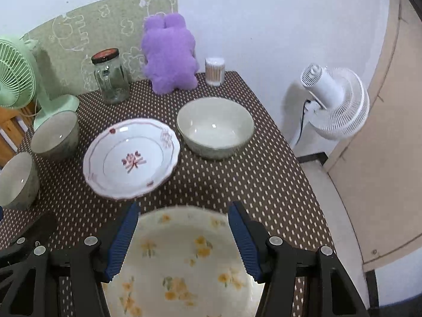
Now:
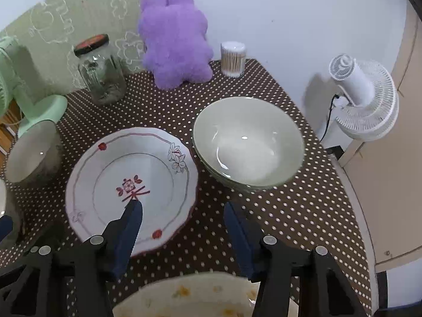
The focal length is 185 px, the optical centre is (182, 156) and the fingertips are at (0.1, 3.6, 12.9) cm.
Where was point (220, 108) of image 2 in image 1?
[196, 105]
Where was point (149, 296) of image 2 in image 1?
[142, 222]
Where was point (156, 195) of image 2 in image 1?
[151, 163]
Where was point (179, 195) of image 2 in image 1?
[166, 161]
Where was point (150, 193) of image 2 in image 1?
[146, 162]
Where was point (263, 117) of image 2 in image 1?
[228, 112]
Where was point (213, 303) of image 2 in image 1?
[187, 226]
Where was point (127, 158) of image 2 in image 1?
[130, 140]
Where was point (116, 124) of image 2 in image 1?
[121, 118]
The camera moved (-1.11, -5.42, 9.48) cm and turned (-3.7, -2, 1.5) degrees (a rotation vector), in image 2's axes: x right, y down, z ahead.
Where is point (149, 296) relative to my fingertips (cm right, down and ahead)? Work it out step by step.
In image 1: (142, 222)
Lens distortion: too large to triangulate
Depth by eye ≈ 12.6 cm
Right of the camera ≈ -2.9 cm
Down from the camera ≈ 12.2 cm
From the fingertips = (right, down, depth) - fingertips = (-2.9, 12.2, 12.6) - (0.1, 3.6, 12.9) = (-3.0, 8.6, -0.3) cm
Is that point where the fingertips would close? no
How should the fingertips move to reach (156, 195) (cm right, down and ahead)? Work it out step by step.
In image 1: (151, 163)
Lens distortion: small
With the camera's turn undone = (151, 163) rotated by (3.7, 2, -1.5) degrees = (158, 152)
Disparity in y = 152 - 195 = -43 px
Pixels from centre = 152 - 156 = -4 px
Depth = (focal length * move down - pixels from centre * move ahead) / disparity = (185 * (-5.42) - (-4) * 9.48) / (-43) = (-1002.7 - (-37.92)) / (-43) = -964.78 / (-43) = 22.4 cm
Right of the camera = (x - centre x) * depth / focal length = (156 - 182) * 22.4 / 185 = -3.1 cm
Down from the camera = (y - centre y) * depth / focal length = (195 - 156) * 22.4 / 185 = 4.7 cm
From the fingertips = (right, down, depth) - fingertips = (-3.1, 4.7, 22.4) - (0.1, 3.6, 12.9) = (-3.2, 1.1, 9.5) cm
Is that point where the fingertips would close? no
